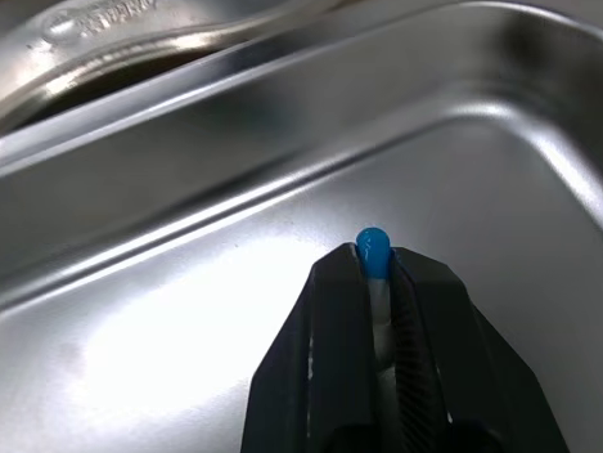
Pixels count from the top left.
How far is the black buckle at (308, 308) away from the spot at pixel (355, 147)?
Not found
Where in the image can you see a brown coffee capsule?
No brown coffee capsule in this image
